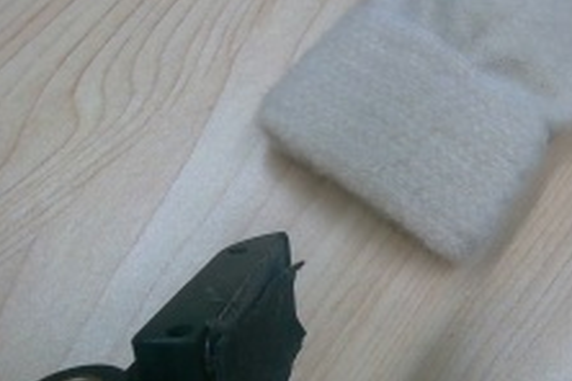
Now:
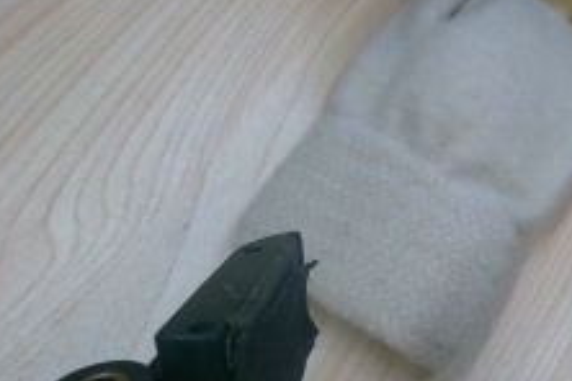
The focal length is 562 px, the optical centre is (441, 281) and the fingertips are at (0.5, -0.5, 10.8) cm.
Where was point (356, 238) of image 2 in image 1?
[381, 118]
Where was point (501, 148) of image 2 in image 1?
[535, 45]
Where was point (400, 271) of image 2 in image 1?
[424, 154]
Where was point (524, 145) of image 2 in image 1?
[559, 46]
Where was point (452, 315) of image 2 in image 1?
[475, 203]
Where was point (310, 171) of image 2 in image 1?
[338, 55]
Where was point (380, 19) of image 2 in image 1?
out of view
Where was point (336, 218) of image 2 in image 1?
[361, 100]
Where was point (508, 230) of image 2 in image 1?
[538, 127]
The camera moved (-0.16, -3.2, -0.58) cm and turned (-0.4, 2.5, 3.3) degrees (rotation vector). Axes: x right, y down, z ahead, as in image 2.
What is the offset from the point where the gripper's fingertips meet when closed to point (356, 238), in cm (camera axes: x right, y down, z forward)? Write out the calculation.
Same point in image 1: (381, 118)
Lens distortion: small
With the camera's turn undone = (381, 118) rotated by (0.4, -2.5, -3.3) degrees = (346, 117)
Shift in y = 117 - 238 = -121 px
Pixels from centre = 117 - 281 = -164 px
Depth = (focal length * move down - pixels from centre * move ahead) / shift = (562 * (-3.2) - (-164) * (-0.58)) / (-121) = (-1798.4 - 95.12) / (-121) = -1893.52 / (-121) = 15.6 cm
Right of the camera = (x - centre x) * depth / focal length = (356 - 441) * 15.6 / 562 = -2.4 cm
Down from the camera = (y - centre y) * depth / focal length = (238 - 281) * 15.6 / 562 = -1.2 cm
From the fingertips = (right, down, depth) - fingertips = (-2.4, -1.2, 15.6) - (0.5, -0.5, 10.8) = (-2.9, -0.7, 4.8) cm
Between the fingers? no
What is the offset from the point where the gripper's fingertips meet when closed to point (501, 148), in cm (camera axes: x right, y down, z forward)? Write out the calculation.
Same point in image 1: (535, 45)
Lens distortion: small
With the camera's turn undone = (535, 45) rotated by (0.4, -2.5, -3.3) degrees = (496, 37)
Shift in y = 37 - 148 = -111 px
Pixels from centre = 37 - 281 = -244 px
Depth = (focal length * move down - pixels from centre * move ahead) / shift = (562 * (-3.2) - (-244) * (-0.58)) / (-111) = (-1798.4 - 141.52) / (-111) = -1939.92 / (-111) = 17.5 cm
Right of the camera = (x - centre x) * depth / focal length = (501 - 441) * 17.5 / 562 = 1.9 cm
Down from the camera = (y - centre y) * depth / focal length = (148 - 281) * 17.5 / 562 = -4.1 cm
From the fingertips = (right, down, depth) - fingertips = (1.9, -4.1, 17.5) - (0.5, -0.5, 10.8) = (1.4, -3.6, 6.7) cm
Between the fingers? no
